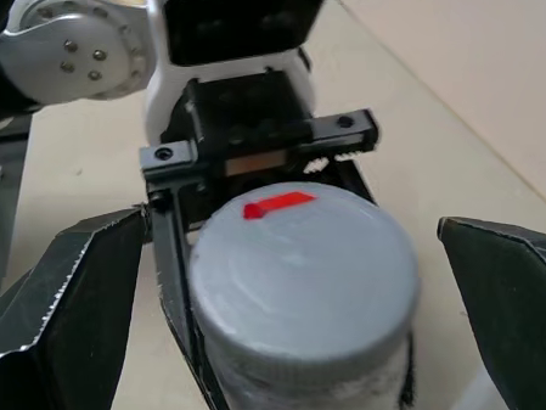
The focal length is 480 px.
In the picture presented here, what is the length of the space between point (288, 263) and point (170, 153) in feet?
0.201

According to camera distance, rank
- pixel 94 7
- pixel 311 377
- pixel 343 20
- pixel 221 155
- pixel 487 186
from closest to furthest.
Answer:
1. pixel 311 377
2. pixel 221 155
3. pixel 94 7
4. pixel 487 186
5. pixel 343 20

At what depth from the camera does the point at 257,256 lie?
0.334 feet

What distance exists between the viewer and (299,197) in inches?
4.65

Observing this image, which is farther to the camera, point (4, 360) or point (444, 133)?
point (444, 133)

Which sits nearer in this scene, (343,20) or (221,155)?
(221,155)

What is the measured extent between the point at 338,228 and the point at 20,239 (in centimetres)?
29.0

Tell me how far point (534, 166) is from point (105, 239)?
1.363 feet

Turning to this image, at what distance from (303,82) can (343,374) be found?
99mm

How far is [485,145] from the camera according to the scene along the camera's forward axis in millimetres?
429

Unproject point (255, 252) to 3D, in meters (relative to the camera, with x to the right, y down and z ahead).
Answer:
(-0.004, 0.010, 0.103)

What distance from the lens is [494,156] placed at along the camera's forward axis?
41.7 cm

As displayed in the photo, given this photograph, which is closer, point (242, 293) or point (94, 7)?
point (242, 293)

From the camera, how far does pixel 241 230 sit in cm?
10.9

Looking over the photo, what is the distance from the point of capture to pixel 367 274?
0.100 m

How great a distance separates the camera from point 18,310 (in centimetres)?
6.1

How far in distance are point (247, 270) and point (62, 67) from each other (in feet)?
0.518

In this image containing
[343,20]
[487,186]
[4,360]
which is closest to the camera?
[4,360]

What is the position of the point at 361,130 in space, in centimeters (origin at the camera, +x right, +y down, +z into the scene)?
(2.7, -2.3, 14.9)

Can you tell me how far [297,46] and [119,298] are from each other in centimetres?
8.7

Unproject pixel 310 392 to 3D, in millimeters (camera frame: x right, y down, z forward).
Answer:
(7, 34, 90)

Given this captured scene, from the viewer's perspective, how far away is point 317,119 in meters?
0.153

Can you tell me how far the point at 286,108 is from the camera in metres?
0.148
